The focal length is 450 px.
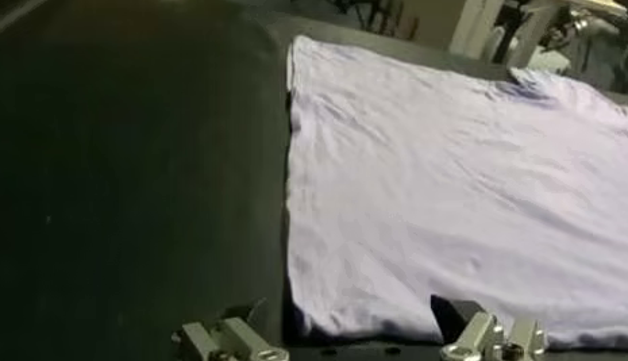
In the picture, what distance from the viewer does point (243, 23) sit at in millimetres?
567

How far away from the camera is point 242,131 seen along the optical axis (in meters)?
0.379

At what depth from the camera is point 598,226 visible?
1.227 feet

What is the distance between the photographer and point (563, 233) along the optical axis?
0.354m

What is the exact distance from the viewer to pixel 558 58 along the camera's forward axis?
9.313ft

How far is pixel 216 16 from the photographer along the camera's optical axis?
56.3 cm

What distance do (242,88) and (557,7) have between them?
142.4 cm

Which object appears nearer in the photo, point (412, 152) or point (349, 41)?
point (412, 152)

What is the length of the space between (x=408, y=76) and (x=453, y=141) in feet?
0.455

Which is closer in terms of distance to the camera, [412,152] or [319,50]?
[412,152]

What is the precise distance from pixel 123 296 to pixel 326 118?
0.812ft

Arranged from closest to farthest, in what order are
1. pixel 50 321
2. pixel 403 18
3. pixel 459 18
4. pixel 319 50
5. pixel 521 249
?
pixel 50 321 < pixel 521 249 < pixel 319 50 < pixel 459 18 < pixel 403 18

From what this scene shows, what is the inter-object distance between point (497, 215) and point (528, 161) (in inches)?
4.58

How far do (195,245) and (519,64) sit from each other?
5.287ft

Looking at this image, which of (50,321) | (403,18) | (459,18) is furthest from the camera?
(403,18)

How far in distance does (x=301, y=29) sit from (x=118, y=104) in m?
0.295

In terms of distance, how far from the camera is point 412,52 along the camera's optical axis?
2.027 feet

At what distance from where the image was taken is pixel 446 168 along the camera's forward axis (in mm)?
396

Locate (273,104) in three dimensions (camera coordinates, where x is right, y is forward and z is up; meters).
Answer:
(-0.038, 0.425, 0.071)

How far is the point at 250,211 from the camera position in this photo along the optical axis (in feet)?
1.003

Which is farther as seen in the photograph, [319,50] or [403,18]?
[403,18]

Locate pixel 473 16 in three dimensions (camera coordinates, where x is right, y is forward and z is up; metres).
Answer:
(0.474, 1.312, 0.483)

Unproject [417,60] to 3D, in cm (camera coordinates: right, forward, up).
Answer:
(14.1, 59.8, 16.1)
